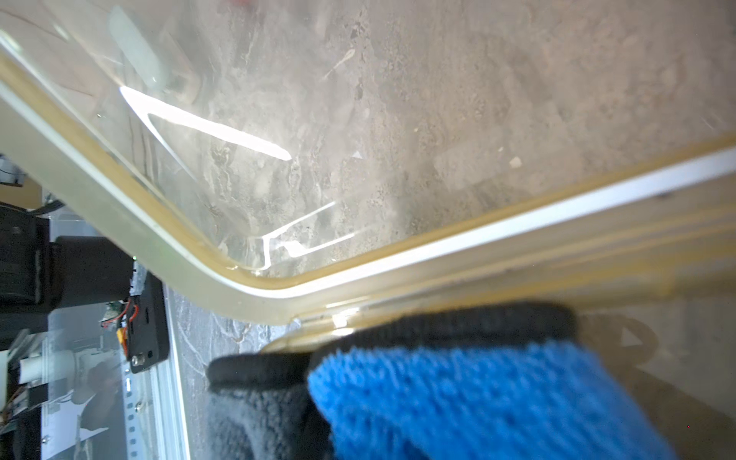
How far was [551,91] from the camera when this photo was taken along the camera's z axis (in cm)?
9.8

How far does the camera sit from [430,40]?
125 millimetres

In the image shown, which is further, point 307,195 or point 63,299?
point 63,299

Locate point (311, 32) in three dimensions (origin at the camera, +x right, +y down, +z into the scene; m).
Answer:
(-0.027, -0.119, 0.169)

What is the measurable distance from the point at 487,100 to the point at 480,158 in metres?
0.024

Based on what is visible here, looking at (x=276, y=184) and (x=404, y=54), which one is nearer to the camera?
(x=404, y=54)

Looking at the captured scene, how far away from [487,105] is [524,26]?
30 mm

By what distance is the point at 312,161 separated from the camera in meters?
0.161

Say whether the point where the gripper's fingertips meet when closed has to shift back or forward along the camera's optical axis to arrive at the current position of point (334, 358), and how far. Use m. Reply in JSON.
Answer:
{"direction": "back", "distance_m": 0.050}

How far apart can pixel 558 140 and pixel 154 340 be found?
337mm

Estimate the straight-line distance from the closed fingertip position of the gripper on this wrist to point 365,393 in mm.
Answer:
55

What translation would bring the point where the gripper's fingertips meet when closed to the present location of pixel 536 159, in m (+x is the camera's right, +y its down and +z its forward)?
(0.070, -0.075, 0.004)

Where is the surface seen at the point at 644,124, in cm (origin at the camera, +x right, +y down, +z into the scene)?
(9.6, -3.1, 8.4)

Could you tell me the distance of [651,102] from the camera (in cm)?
8.3

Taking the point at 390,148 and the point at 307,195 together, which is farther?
the point at 307,195

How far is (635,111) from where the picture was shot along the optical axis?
8.5 cm

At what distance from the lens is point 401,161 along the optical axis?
5.12 inches

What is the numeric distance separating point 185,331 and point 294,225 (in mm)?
164

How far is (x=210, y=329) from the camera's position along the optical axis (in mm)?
214

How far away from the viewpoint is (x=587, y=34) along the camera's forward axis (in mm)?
93

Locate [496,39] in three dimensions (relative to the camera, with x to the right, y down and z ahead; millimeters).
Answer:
(62, -75, 110)

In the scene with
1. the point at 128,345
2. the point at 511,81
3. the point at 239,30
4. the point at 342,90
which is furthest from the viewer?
the point at 128,345

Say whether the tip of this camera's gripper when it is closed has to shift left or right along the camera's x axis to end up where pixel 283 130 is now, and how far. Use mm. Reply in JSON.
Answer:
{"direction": "left", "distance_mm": 48}

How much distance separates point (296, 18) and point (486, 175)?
0.534ft

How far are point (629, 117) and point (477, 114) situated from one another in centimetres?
4.8

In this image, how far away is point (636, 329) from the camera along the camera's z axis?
77 millimetres

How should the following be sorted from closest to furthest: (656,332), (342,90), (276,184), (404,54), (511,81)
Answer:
(656,332) < (511,81) < (404,54) < (342,90) < (276,184)
